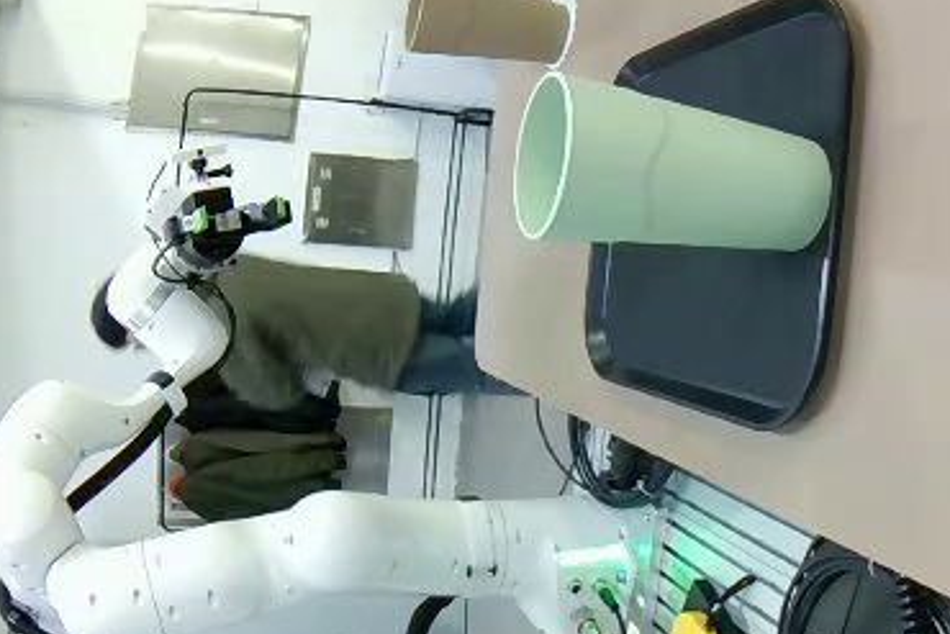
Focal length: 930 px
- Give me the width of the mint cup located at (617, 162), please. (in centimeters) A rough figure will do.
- 7 centimeters or so.
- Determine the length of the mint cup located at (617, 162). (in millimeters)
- It measures roughly 171 millimeters.
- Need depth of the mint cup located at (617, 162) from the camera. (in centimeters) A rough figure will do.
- Approximately 43 centimeters.
